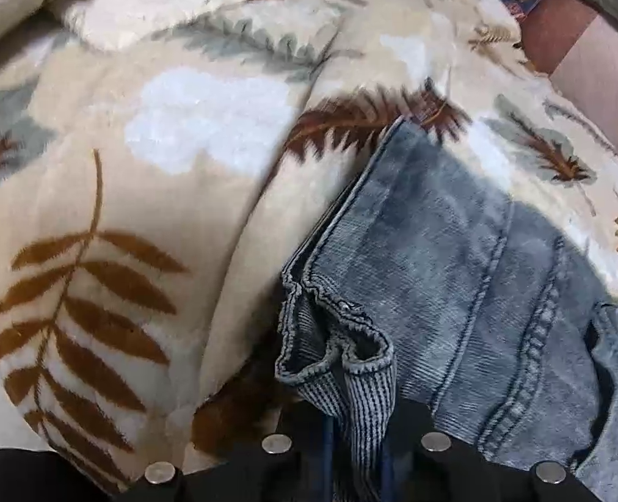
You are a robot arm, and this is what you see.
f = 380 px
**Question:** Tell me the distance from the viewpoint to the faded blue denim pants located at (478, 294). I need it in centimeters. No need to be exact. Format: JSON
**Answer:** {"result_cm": 14}

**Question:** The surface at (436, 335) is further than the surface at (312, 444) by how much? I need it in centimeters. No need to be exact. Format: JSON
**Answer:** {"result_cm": 4}

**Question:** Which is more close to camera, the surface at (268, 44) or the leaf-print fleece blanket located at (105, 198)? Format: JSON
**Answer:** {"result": "leaf-print fleece blanket located at (105, 198)"}

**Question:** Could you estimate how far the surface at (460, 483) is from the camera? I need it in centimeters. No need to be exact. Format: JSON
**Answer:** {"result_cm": 6}

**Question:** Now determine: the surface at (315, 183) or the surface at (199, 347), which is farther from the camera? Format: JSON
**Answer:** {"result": "surface at (315, 183)"}

